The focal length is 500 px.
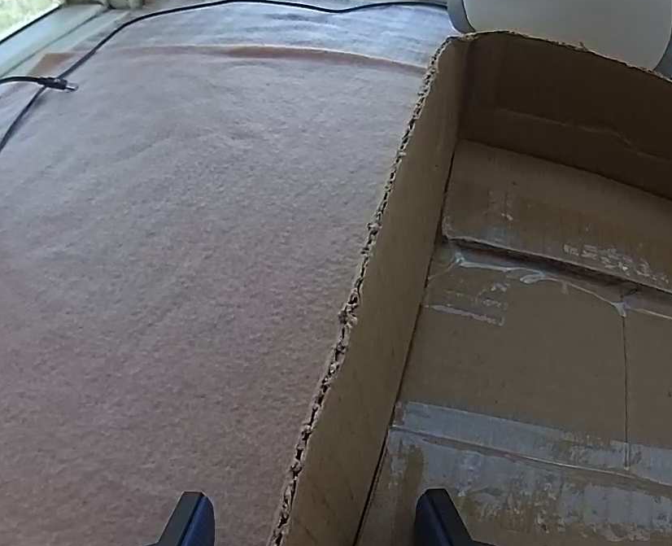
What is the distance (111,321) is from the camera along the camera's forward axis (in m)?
0.172

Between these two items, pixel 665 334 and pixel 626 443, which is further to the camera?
pixel 665 334

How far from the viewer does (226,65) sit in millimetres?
320

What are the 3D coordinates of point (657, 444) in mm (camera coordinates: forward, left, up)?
(132, -106, -50)

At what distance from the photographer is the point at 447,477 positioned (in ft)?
0.420

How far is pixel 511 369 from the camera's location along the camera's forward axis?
0.152 meters

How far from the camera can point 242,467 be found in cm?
13.5

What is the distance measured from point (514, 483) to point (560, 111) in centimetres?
17.7

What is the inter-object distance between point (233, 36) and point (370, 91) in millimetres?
156

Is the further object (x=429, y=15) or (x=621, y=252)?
(x=429, y=15)

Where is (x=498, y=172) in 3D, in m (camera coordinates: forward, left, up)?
(0.221, -0.074, 0.049)

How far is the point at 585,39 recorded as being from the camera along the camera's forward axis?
297 millimetres

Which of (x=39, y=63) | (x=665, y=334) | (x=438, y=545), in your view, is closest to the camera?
(x=438, y=545)

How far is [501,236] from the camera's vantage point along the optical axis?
0.191 meters

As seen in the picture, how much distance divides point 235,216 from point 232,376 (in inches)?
3.09

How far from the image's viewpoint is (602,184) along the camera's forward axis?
0.224m

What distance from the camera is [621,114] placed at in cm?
20.7

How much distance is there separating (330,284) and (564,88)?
148mm

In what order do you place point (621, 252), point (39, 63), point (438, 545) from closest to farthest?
1. point (438, 545)
2. point (621, 252)
3. point (39, 63)

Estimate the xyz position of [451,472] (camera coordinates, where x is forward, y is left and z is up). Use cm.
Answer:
(12.9, -3.3, -5.4)

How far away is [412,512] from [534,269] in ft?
0.345

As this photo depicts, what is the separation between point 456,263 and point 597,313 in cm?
5.7

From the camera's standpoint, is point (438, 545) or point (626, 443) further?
point (626, 443)
